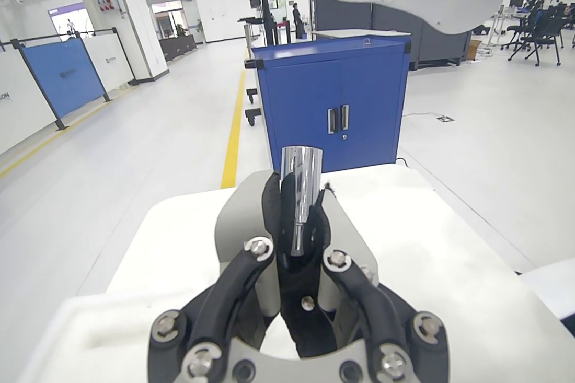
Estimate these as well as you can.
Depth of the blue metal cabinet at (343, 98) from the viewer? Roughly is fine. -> 105 cm.
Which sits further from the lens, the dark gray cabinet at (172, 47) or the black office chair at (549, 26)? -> The dark gray cabinet is farther.
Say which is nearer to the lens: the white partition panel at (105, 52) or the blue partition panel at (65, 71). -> The blue partition panel, by the look of it.
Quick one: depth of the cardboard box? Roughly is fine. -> About 457 cm.
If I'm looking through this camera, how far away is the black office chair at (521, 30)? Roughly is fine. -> 424 cm.
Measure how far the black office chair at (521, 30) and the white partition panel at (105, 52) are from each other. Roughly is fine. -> Somewhere around 755 cm.
